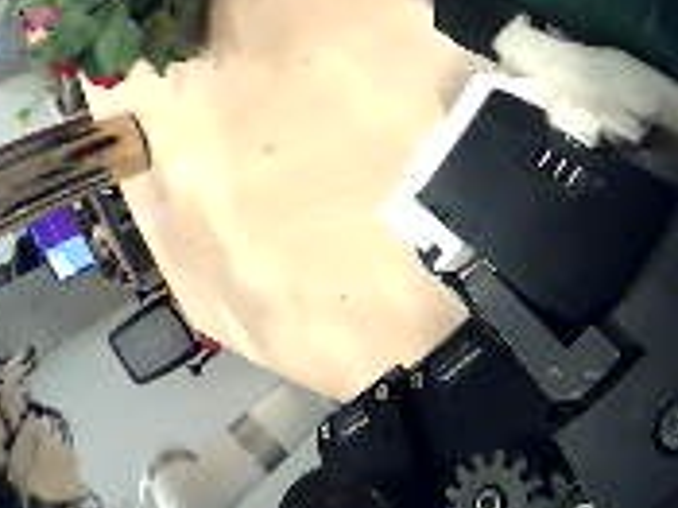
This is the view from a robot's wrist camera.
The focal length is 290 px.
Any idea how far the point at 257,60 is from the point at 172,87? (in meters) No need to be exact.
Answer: 0.15 meters
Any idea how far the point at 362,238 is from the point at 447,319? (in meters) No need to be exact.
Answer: 0.08 meters
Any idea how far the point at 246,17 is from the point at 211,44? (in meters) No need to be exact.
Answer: 0.05 meters
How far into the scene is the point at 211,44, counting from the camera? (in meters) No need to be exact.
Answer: 0.18 meters
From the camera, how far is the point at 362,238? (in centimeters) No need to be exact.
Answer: 20 centimeters
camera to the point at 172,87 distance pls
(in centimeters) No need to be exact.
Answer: 24 centimeters
